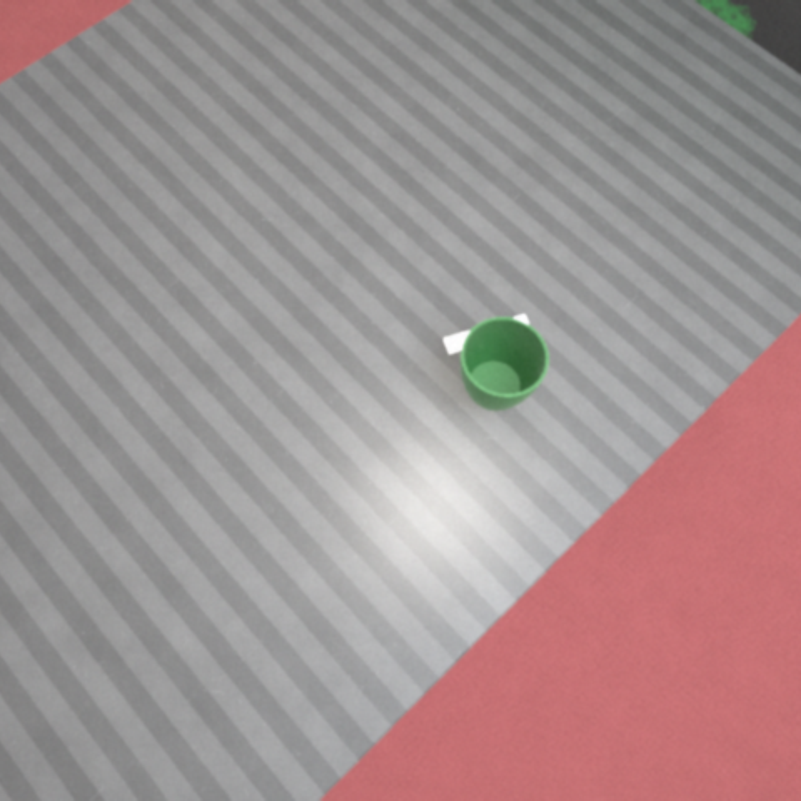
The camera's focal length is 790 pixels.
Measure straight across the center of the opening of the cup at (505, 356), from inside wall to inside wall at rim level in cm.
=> 8.7 cm.
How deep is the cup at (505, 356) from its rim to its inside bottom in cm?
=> 8.0 cm.
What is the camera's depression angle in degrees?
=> 69 degrees.
